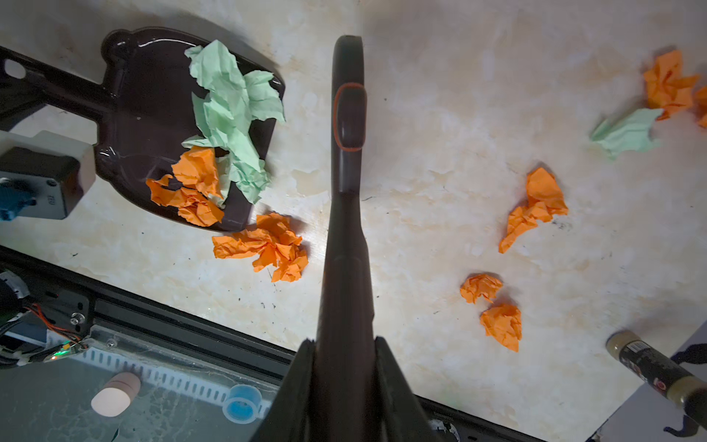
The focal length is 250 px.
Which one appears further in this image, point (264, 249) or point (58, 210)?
point (264, 249)

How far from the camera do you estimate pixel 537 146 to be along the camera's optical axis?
26.5 centimetres

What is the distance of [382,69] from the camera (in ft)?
0.80

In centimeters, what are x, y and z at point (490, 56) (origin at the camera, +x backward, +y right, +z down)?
(-24.0, 14.4, -14.0)

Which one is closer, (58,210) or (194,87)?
(58,210)

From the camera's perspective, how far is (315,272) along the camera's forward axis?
12.20 inches

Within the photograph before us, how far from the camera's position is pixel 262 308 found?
1.067ft

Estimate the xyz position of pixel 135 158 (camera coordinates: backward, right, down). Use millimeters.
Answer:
(-258, -217, -50)

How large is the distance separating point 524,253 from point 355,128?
29.2 centimetres

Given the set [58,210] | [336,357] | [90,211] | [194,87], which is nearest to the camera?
[336,357]

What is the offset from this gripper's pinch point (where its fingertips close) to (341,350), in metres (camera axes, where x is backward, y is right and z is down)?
(0.019, 0.001, -0.010)

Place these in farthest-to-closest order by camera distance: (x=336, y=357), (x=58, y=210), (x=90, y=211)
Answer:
1. (x=90, y=211)
2. (x=58, y=210)
3. (x=336, y=357)

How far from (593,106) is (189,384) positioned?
59.4 cm

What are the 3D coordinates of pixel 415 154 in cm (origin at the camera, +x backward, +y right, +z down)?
(-26.7, 7.9, -5.6)

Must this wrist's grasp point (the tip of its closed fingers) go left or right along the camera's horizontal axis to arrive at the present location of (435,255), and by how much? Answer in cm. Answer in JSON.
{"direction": "right", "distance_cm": 11.3}

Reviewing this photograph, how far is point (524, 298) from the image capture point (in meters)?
0.32

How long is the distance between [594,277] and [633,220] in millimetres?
74

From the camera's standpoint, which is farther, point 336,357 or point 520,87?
point 520,87

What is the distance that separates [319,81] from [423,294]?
266 millimetres

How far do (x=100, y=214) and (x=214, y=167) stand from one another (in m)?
0.17

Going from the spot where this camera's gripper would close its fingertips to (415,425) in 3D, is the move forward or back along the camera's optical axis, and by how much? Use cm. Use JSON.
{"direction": "back", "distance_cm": 3.7}

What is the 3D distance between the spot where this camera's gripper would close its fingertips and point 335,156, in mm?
89

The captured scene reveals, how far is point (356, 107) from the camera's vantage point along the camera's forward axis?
122mm

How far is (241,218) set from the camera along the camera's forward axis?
0.29m

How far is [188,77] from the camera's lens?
0.782 ft

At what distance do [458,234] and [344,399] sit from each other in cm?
26.7

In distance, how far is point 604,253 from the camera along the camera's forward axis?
0.30 metres
